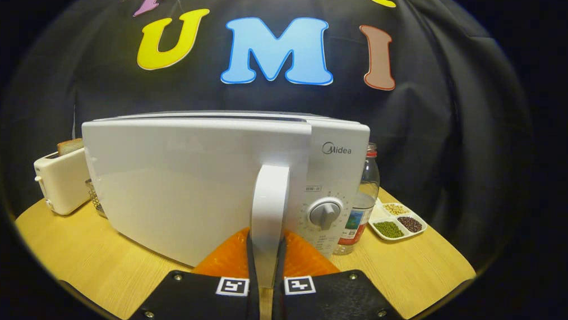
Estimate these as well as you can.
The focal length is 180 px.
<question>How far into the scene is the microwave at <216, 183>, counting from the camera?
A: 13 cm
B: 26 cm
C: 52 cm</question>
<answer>A</answer>
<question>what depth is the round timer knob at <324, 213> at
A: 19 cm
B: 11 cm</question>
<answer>A</answer>
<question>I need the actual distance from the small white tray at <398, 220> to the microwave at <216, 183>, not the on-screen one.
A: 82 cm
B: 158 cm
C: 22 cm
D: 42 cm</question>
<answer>D</answer>
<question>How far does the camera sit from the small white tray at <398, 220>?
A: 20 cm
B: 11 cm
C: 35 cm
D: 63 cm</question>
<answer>C</answer>
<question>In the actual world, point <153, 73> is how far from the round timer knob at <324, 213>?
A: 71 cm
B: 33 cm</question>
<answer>A</answer>
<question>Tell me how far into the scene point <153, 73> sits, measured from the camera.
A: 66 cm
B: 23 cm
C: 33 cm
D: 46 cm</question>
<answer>D</answer>
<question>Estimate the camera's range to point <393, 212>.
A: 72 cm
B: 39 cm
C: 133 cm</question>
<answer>B</answer>
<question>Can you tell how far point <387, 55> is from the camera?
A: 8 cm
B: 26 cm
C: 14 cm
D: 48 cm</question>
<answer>D</answer>
